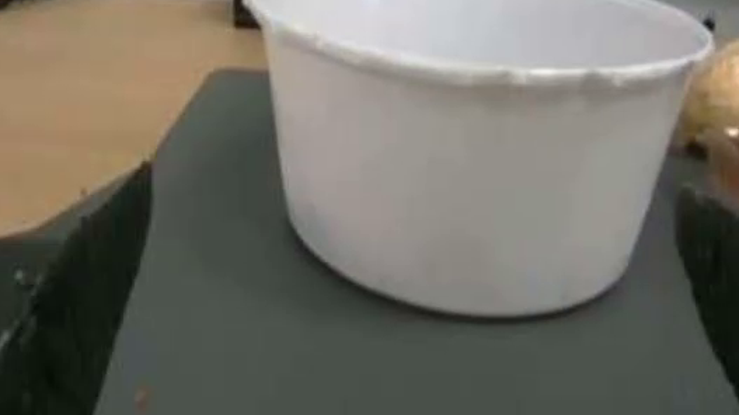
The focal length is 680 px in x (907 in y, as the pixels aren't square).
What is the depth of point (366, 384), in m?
0.27
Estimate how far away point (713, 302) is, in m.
0.11
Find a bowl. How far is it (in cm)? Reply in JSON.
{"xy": [478, 124], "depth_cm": 25.8}
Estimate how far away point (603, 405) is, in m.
0.26
